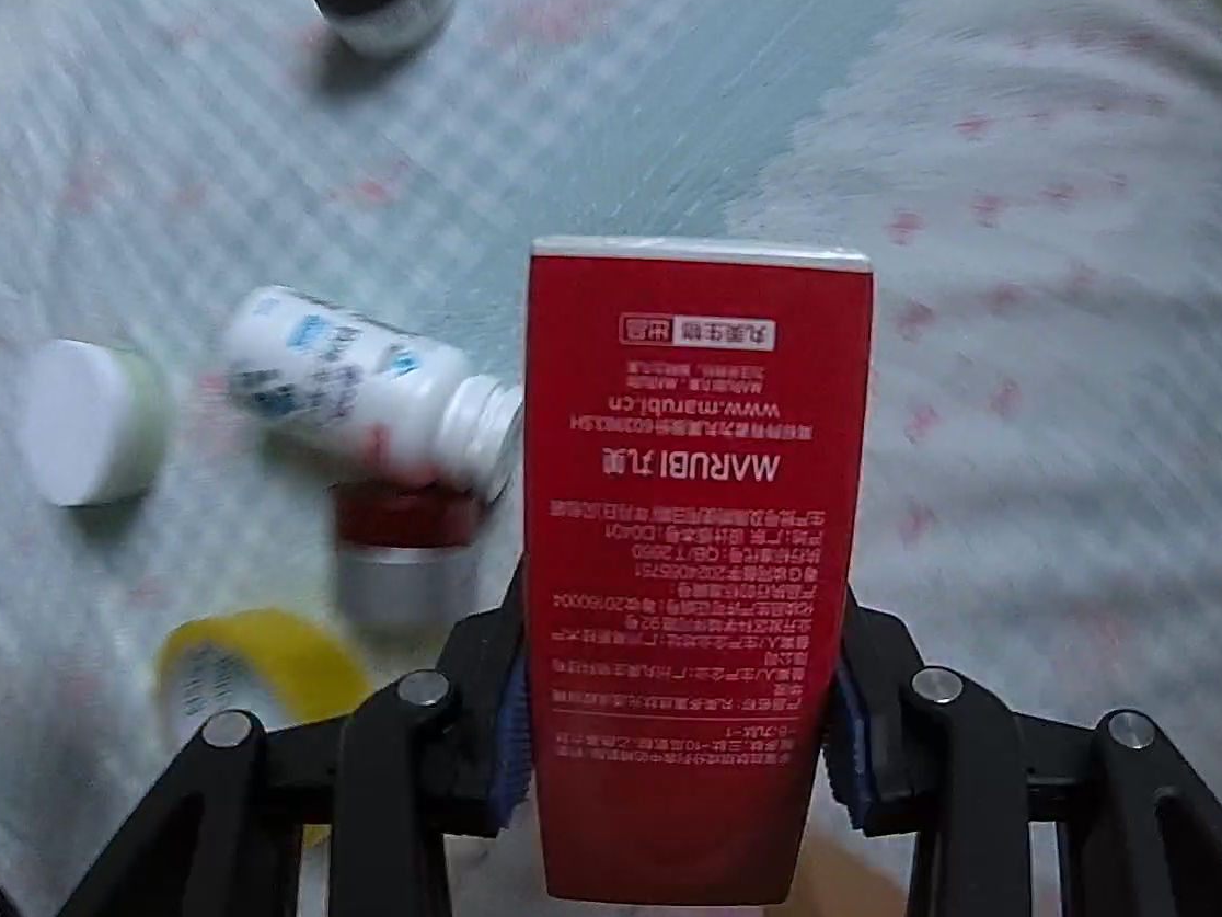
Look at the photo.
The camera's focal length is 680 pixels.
Along the camera's viewing axis, the tipped white pill bottle located at (355, 391) is 206 mm out.
Comparing the red carton located at (694, 517) with the red-capped silver jar located at (404, 545), the nearer to the camera is the red carton.
Measured in 3D, the distance from the red carton located at (694, 517) to the tipped white pill bottle located at (355, 391) is 165 mm.
The physical width of the red carton located at (694, 517) comes out to 41 mm.
